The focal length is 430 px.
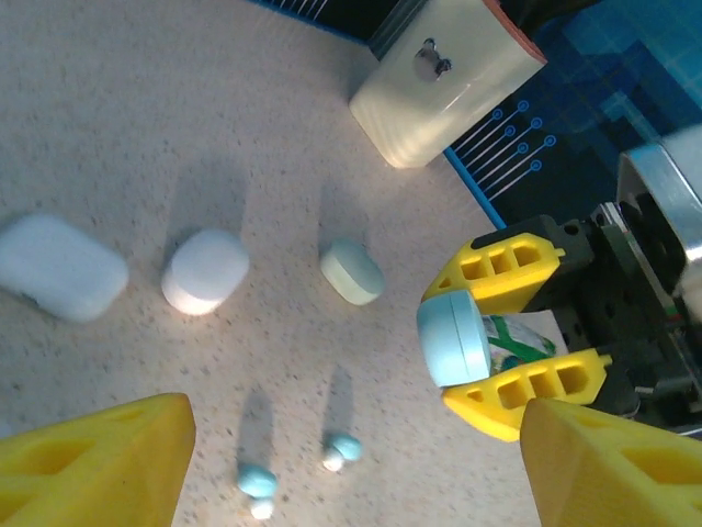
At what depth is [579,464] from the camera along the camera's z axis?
0.074 metres

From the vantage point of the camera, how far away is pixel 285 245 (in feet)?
1.143

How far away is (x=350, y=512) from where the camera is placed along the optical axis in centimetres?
25.7

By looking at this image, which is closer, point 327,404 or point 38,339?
point 38,339

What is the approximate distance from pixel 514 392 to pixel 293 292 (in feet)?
0.625

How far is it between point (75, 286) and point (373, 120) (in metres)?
0.425

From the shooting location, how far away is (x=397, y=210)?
503 mm

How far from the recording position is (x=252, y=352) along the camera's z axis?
274 millimetres

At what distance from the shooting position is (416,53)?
494 millimetres

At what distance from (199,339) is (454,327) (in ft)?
0.520

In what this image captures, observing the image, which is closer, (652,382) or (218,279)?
(652,382)

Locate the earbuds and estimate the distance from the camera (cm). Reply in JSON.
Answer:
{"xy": [342, 448], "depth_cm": 26.5}

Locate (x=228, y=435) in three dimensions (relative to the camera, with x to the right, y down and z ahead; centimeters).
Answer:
(-6.8, 9.6, 23.6)

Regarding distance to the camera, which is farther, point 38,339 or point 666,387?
point 38,339

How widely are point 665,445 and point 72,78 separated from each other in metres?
0.376

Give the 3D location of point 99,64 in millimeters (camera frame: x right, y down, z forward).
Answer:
(-194, -153, 325)

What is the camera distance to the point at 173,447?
0.088 metres

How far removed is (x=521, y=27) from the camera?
49.4 cm
